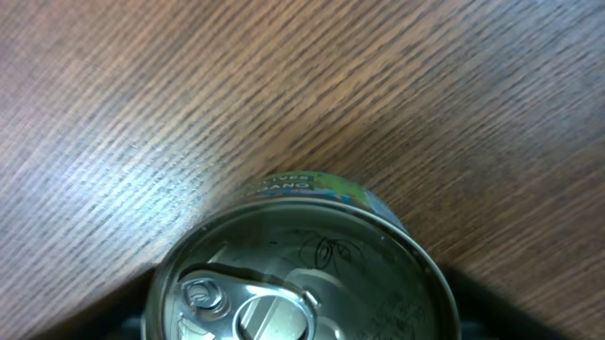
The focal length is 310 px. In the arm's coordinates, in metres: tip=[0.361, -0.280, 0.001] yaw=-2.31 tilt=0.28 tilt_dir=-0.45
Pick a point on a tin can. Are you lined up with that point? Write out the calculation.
Tin can: pixel (303, 265)
Spot straight below the gripper: (299, 279)
Error right in the image ~ 0.003 m
Error up in the image ~ 0.015 m
Image right, in the arm's axes = (cos(yaw), sin(yaw)) = (cos(-2.31), sin(-2.31)) = (-0.674, -0.739)
Image up, in the arm's axes = (-sin(yaw), cos(yaw)) = (0.739, -0.674)
Move = error right * image right + error up * image up = 0.003 * (-0.674, -0.739) + 0.015 * (0.739, -0.674) = (0.009, -0.012) m
Target = tip + move = (0.361, -0.280) + (0.009, -0.012) = (0.370, -0.292) m
Length of the move = sqrt(0.009**2 + (-0.012)**2) = 0.015 m
Lined up (within 0.02 m)? 0.015 < 0.02, so yes
